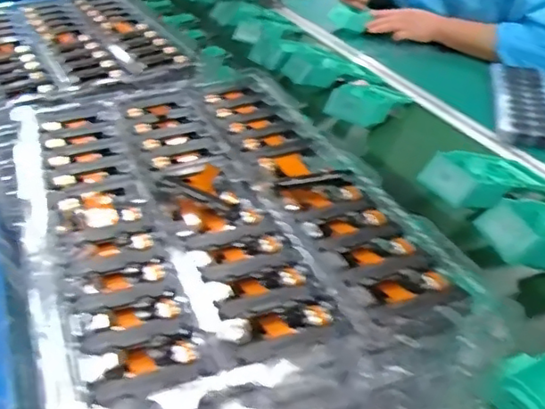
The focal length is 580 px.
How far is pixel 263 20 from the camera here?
1.389 m

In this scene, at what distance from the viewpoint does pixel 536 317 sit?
2.350 feet

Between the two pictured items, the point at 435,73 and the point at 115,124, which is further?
the point at 435,73

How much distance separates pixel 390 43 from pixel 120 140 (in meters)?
1.007

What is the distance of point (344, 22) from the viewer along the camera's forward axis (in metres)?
1.410

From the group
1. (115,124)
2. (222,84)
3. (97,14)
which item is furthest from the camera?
(97,14)

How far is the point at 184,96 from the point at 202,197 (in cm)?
19.3

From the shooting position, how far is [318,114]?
3.453 ft

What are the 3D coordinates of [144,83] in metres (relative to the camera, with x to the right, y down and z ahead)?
(-0.144, -0.136, 0.628)

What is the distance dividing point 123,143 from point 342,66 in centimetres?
74.6

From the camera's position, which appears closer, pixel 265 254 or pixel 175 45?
pixel 265 254

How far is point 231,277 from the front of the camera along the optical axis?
393 mm

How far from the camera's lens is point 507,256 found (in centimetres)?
75.6

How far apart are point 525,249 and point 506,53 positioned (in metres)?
0.649

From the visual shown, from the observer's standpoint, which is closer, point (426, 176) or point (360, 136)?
point (426, 176)

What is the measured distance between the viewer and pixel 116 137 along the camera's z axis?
20.96 inches

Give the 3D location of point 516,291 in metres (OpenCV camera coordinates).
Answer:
(0.269, 0.092, 0.732)

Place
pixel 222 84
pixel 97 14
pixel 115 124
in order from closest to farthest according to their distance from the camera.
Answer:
1. pixel 115 124
2. pixel 222 84
3. pixel 97 14

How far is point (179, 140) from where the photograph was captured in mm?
533

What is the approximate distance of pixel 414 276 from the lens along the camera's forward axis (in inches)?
16.06

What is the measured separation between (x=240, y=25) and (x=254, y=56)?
104 mm

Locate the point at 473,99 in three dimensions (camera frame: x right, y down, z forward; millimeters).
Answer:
(401, -222, 1248)

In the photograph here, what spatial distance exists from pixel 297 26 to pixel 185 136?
977mm
